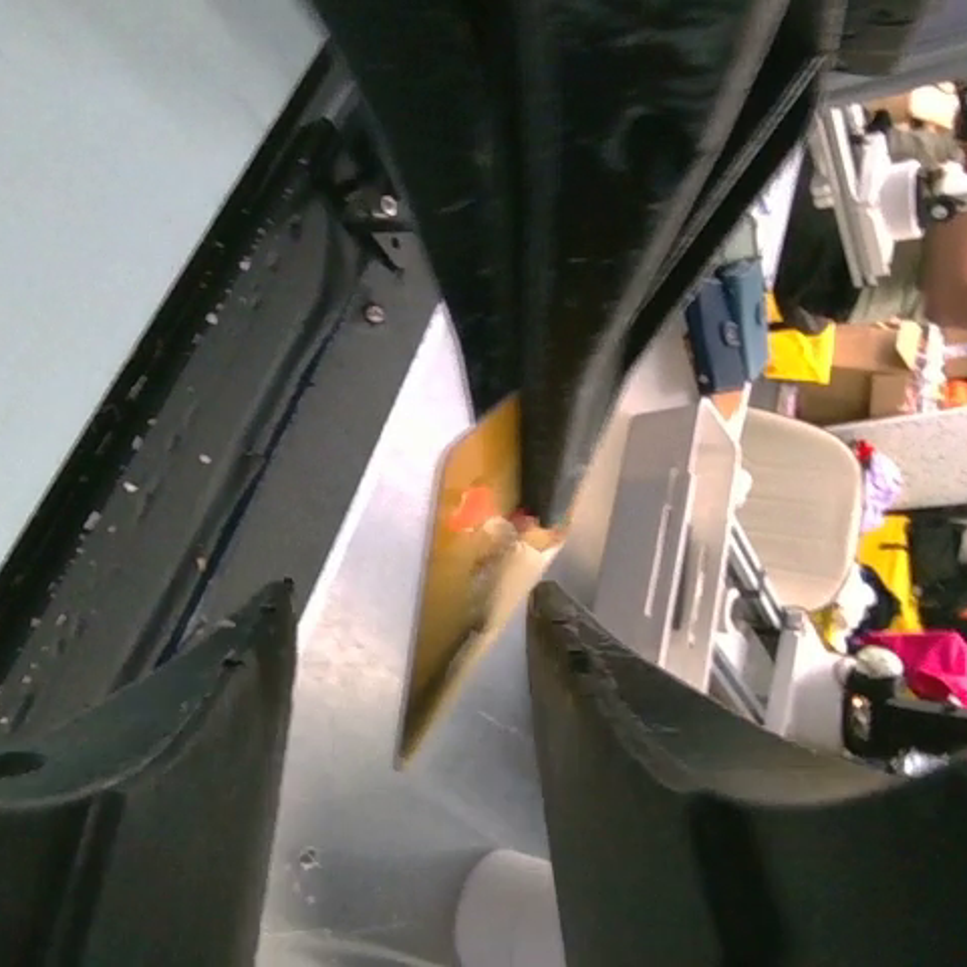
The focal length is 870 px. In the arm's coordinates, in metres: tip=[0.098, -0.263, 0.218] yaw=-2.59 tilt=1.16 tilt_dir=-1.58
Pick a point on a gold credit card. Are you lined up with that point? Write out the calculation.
Gold credit card: at (492, 548)
Spot straight below the gripper: (410, 595)
Offset right in the image ≈ 0.002 m
Offset up in the image ≈ 0.008 m
Image right, in the arm's axes = (cos(yaw), sin(yaw)) = (cos(-2.59), sin(-2.59)) = (-0.852, -0.524)
Image up, in the arm's axes = (-sin(yaw), cos(yaw)) = (0.524, -0.852)
Move = offset right · image right + offset up · image up = 0.002 · (-0.852, -0.524) + 0.008 · (0.524, -0.852) = (0.002, -0.008) m
New position = tip + move = (0.098, -0.263) + (0.002, -0.008) = (0.100, -0.271) m
Distance to move = √(0.002² + (-0.008)²) = 0.008 m
Lined up (within 0.02 m)? 0.008 < 0.02, so yes
